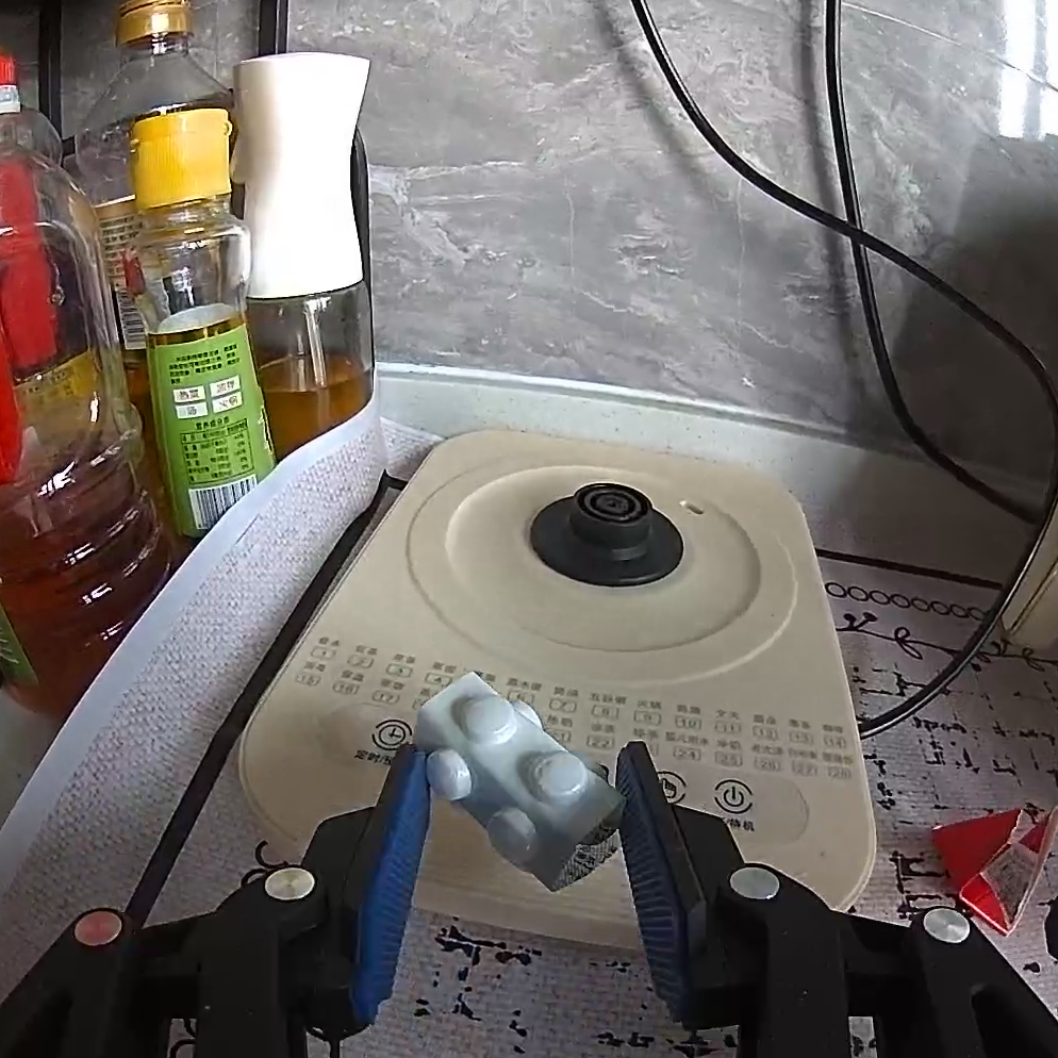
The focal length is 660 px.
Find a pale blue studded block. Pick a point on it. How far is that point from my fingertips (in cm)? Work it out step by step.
Where the fingertips would meet: pixel (515, 769), depth ≈ 13.1 cm
Pale blue studded block: pixel (512, 773), depth ≈ 11.3 cm
Forward = object depth − fingertip depth = 11.3 − 13.1 = -1.8 cm
Right of the fingertips ≈ 0.0 cm
Down from the fingertips ≈ -0.4 cm
Straight-line distance = √(forward² + right² + down²) = √((-1.8)² + 0.0² + (-0.4)²) = 1.8 cm
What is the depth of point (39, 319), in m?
0.134
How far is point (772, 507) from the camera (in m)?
0.270
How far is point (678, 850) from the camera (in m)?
0.086
